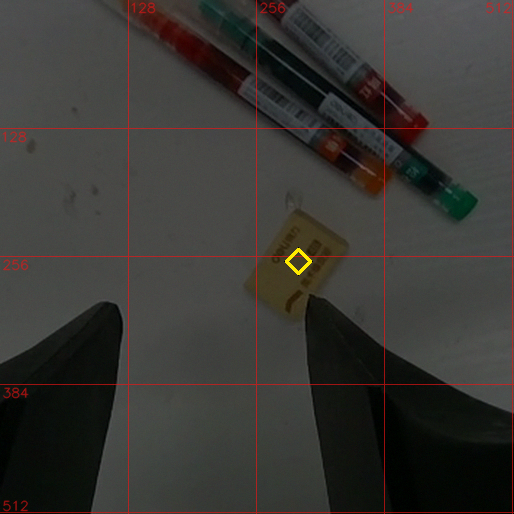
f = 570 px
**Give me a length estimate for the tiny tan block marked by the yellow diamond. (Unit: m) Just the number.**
0.034

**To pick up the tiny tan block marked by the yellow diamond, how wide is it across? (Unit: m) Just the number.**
0.023

